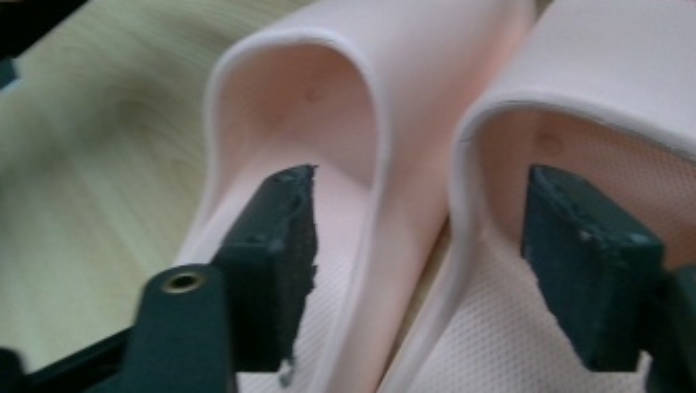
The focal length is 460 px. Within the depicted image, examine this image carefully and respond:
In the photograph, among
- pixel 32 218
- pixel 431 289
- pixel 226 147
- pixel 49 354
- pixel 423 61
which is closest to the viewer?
pixel 423 61

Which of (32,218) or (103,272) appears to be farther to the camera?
(32,218)

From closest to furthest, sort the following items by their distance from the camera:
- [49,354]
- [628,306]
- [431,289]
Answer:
[628,306], [431,289], [49,354]

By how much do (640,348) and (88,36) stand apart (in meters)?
0.433

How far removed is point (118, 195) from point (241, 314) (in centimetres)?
21.7

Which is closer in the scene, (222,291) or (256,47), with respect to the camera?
(222,291)

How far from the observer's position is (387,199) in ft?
0.473

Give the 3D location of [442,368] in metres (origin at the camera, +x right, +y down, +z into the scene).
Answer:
(0.032, 0.057, 0.152)

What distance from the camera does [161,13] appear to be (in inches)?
14.05

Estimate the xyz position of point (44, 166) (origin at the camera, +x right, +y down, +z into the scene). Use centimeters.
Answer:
(-19.4, -2.0, 30.6)

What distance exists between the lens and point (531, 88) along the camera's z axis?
99 mm

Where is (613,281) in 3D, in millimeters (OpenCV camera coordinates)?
(40, 13, 65)

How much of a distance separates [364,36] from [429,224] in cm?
7.0

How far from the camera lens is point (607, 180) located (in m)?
0.160

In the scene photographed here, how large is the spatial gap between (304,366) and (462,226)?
82 mm

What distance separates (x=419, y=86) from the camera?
0.142m

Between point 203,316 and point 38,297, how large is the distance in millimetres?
230

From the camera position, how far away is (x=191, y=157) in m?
0.256

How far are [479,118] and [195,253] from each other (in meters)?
0.129

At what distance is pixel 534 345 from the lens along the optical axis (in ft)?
0.475

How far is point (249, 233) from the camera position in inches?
3.05

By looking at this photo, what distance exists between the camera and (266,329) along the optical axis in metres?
0.078
